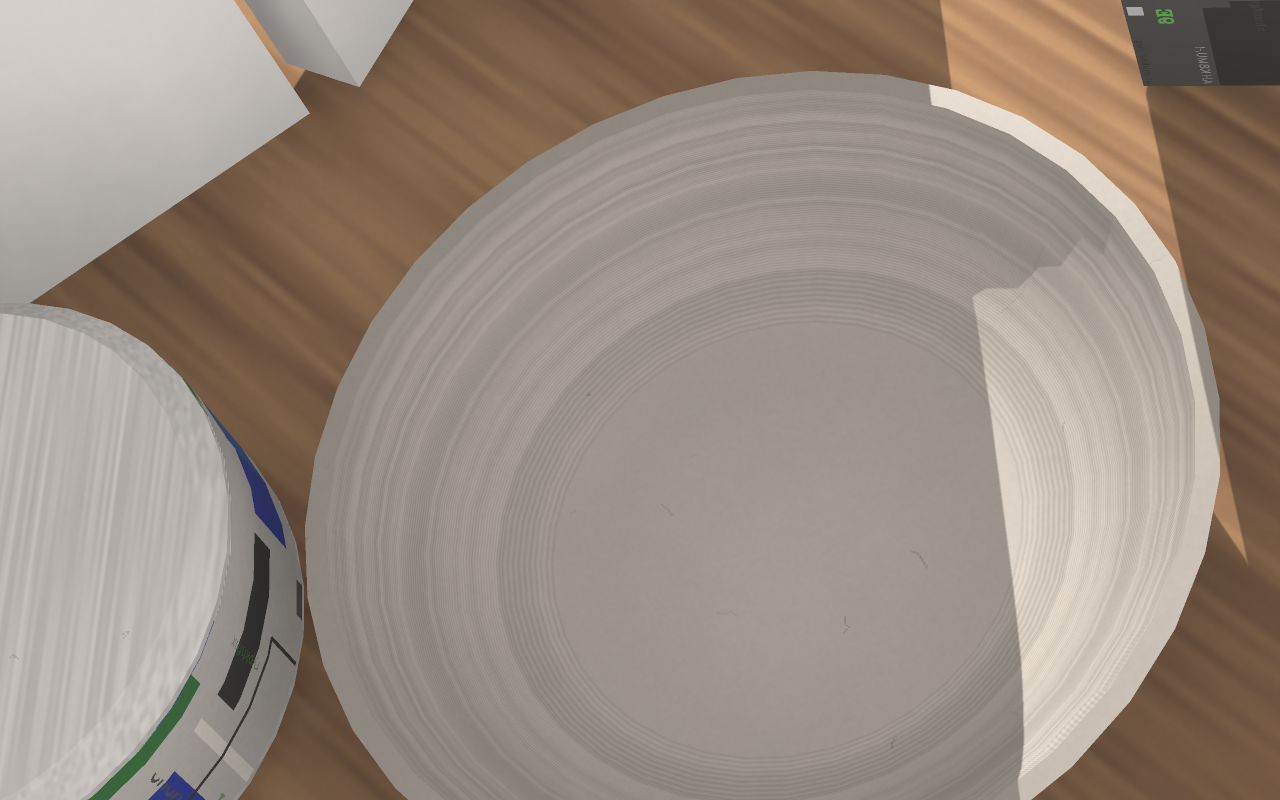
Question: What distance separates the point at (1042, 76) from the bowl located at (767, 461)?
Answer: It comes to 7.1 cm.

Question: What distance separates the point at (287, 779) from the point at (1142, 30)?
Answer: It comes to 15.4 cm.

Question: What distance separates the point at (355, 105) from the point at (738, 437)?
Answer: It comes to 9.1 cm.

